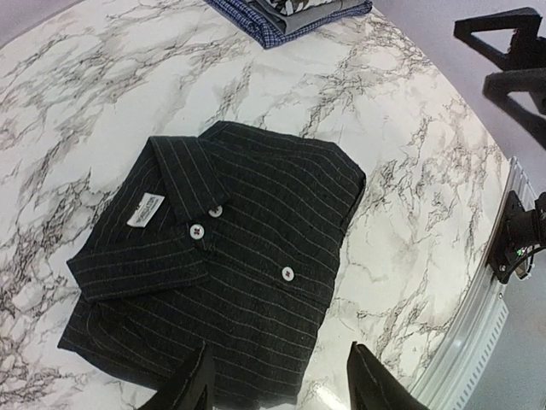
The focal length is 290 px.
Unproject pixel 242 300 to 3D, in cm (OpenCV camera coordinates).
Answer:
(-2.6, 6.6, 20.5)

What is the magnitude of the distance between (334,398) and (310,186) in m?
0.217

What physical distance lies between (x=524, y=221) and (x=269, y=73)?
0.469 m

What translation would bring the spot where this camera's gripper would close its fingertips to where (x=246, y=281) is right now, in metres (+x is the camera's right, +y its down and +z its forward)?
(-0.025, -0.001, 0.114)

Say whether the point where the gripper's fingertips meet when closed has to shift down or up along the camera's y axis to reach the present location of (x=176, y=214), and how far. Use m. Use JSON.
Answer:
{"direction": "up", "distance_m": 0.050}

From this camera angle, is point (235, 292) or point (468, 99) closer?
point (235, 292)

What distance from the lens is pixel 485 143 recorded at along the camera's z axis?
1.496ft

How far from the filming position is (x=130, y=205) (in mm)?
225

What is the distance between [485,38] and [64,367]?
31.24 inches

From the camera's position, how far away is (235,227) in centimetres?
21.6

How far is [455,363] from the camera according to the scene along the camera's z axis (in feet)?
1.007

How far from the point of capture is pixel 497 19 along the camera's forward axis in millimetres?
144

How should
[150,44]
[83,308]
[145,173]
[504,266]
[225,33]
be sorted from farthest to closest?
1. [504,266]
2. [225,33]
3. [150,44]
4. [145,173]
5. [83,308]

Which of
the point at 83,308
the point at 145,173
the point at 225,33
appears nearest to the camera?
the point at 83,308

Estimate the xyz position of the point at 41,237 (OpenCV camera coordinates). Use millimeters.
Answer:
(-225, 25, 209)

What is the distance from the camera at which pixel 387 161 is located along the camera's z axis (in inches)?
13.83

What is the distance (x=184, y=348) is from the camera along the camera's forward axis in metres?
0.190

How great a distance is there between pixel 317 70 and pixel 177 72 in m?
0.187

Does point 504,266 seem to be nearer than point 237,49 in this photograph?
No

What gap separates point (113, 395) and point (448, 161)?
1.718 ft

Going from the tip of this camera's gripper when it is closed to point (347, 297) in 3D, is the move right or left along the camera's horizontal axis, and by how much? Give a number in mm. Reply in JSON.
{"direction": "right", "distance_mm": 71}

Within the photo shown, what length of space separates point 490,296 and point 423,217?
0.641 ft

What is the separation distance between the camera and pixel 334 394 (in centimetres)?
25.3

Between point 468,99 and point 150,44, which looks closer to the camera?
point 150,44

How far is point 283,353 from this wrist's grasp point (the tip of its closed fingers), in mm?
136

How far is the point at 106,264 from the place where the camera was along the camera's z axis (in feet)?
0.615

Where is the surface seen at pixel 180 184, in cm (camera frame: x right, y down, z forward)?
(-7.8, -2.1, 22.1)
